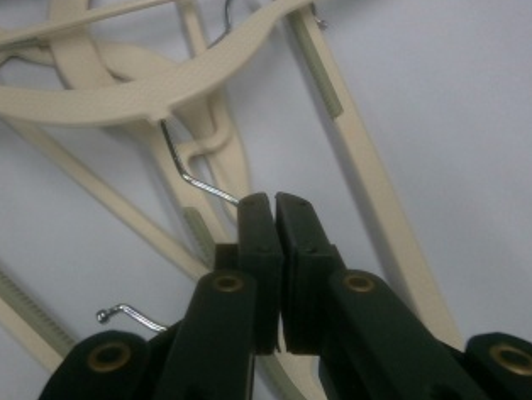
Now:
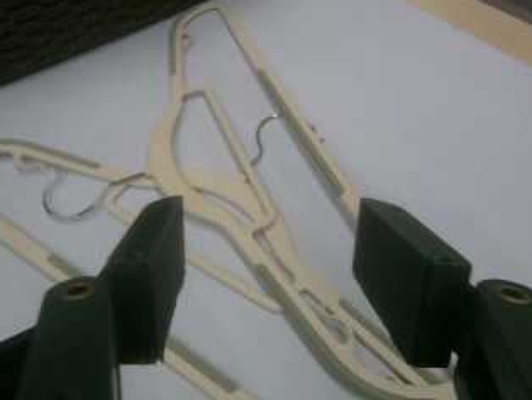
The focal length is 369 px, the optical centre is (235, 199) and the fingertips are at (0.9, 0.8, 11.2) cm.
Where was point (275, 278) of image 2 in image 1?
[208, 230]
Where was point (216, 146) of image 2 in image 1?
[159, 12]
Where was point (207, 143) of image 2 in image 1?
[146, 4]
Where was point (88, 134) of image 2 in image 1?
out of view
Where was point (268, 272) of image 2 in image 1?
[200, 219]
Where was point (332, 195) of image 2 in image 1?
[324, 116]
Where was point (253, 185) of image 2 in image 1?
[205, 80]
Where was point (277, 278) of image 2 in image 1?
[210, 230]
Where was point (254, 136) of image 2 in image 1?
[223, 7]
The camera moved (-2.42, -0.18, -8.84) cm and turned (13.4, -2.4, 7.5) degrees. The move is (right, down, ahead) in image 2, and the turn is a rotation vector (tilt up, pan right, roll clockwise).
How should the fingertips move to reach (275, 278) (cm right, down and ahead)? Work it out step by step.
Match in image 1: (208, 230)
Lens distortion: small
Corrected for the turn = (208, 230) rotated by (-13.4, 2.4, -7.5) degrees = (233, 322)
Parallax in y = 322 - 278 = 44 px
Pixels from centre = 322 - 199 = 123 px
Depth = (focal length · move down - pixels from centre · move ahead) / parallax = (369 · (-0.18) - 123 · (-8.84)) / 44 = (-66.42 - (-1087.32)) / 44 = 1020.9 / 44 = 23.2 cm
Right of the camera = (x - centre x) · depth / focal length = (275 - 235) · 23.2 / 369 = 2.5 cm
Down from the camera = (y - centre y) · depth / focal length = (278 - 199) · 23.2 / 369 = 5.0 cm
From the fingertips = (right, down, depth) - fingertips = (2.5, 5.0, 23.2) - (0.9, 0.8, 11.2) = (1.6, 4.2, 12.0) cm
Would closing now pinch that exact spot? no
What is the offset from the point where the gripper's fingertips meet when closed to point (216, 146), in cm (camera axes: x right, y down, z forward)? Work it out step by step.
Match in image 1: (159, 12)
Lens distortion: small
Corrected for the turn = (159, 12) rotated by (-13.4, 2.4, -7.5) degrees = (164, 121)
Parallax in x = 164 - 216 = -52 px
Pixels from centre = 164 - 235 = -71 px
Depth = (focal length · move right - pixels from centre · move ahead) / parallax = (369 · (-2.42) - (-71) · (-8.84)) / (-52) = (-892.98 - 627.64) / (-52) = -1520.62 / (-52) = 29.2 cm
Right of the camera = (x - centre x) · depth / focal length = (216 - 235) · 29.2 / 369 = -1.5 cm
Down from the camera = (y - centre y) · depth / focal length = (146 - 199) · 29.2 / 369 = -4.2 cm
From the fingertips = (right, down, depth) - fingertips = (-1.5, -4.2, 29.2) - (0.9, 0.8, 11.2) = (-2.4, -5.0, 18.0) cm
Would closing now pinch that exact spot? no
